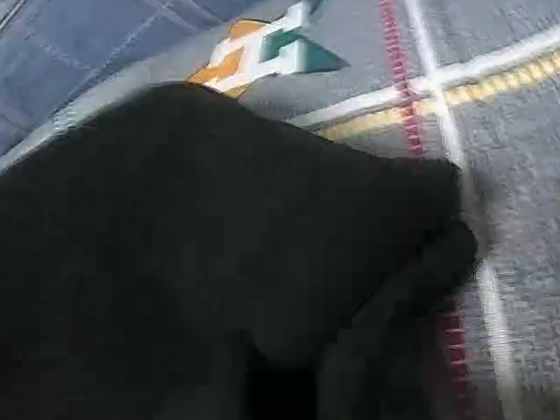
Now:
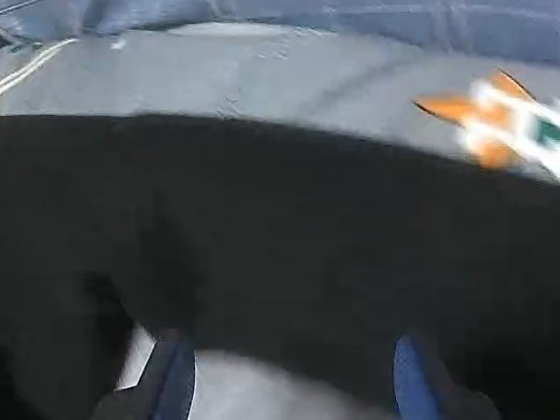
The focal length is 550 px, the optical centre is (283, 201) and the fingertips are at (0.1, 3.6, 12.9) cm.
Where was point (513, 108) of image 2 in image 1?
[245, 46]
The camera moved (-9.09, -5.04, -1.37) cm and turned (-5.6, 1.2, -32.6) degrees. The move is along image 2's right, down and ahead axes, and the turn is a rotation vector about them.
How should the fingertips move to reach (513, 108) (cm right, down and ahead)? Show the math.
Match in image 1: (245, 46)
Lens distortion: too large to triangulate
Depth: about 26.0 cm
Right of the camera: about 11.7 cm
Down from the camera: about -4.8 cm
Offset = (right, down, depth) - fingertips = (11.7, -4.8, 26.0) - (0.1, 3.6, 12.9) = (11.6, -8.4, 13.1) cm
Between the fingers? no
